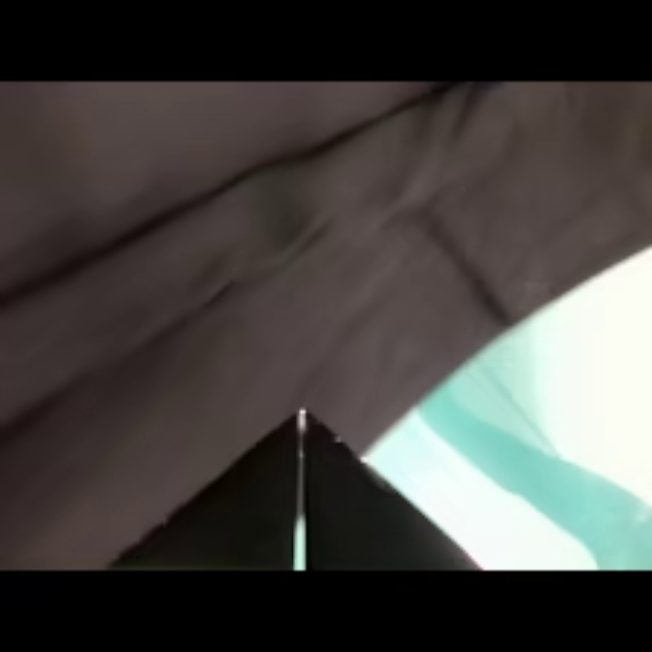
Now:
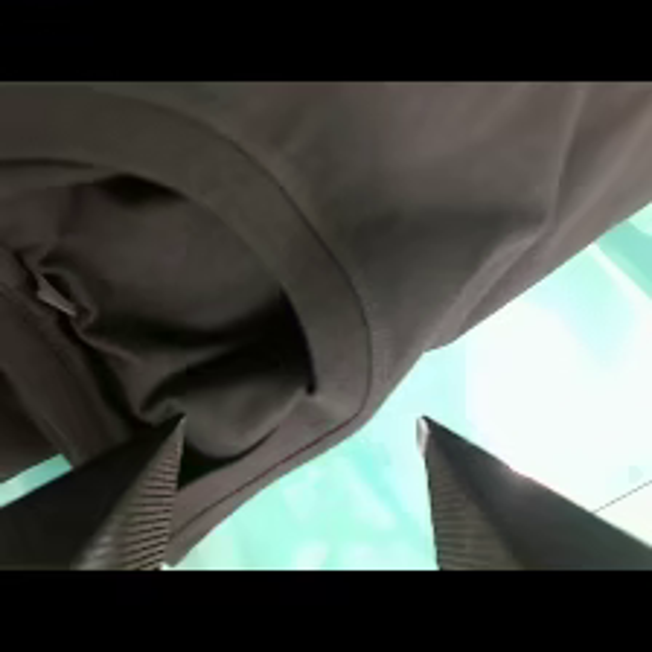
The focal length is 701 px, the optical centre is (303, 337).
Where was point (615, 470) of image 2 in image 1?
out of view
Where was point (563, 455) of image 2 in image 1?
out of view
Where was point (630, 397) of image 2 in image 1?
out of view
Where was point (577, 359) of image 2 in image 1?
out of view
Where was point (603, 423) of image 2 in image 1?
out of view
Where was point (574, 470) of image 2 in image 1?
out of view
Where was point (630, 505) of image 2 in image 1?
out of view
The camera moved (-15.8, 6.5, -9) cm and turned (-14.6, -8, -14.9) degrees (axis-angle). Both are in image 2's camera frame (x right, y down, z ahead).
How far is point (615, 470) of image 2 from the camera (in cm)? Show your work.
Same point in image 1: out of view, so can't triangulate
Depth by eye ≈ 48.7 cm
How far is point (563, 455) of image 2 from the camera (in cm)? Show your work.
Same point in image 1: out of view, so can't triangulate
Depth by eye ≈ 45.7 cm
